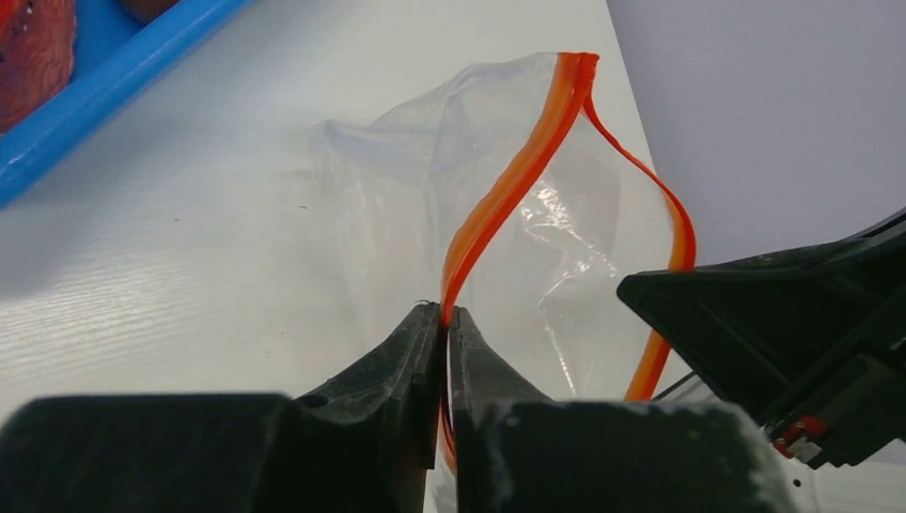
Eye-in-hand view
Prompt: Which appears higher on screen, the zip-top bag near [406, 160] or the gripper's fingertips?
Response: the zip-top bag near [406, 160]

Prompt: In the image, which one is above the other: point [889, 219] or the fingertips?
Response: point [889, 219]

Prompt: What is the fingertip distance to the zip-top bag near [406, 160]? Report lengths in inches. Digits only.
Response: 12.7

